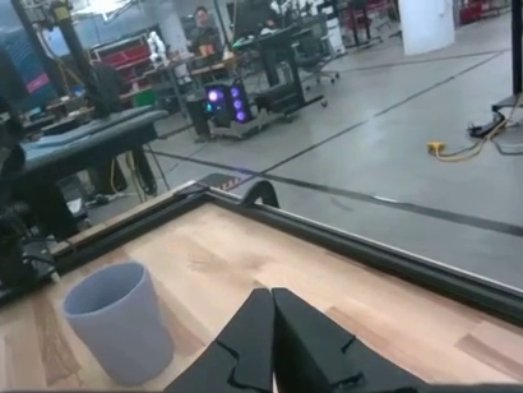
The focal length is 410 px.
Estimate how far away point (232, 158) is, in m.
4.24
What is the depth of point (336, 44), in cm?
572.5
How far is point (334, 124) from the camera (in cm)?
417.6
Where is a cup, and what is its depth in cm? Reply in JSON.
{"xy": [112, 314], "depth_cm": 36.4}
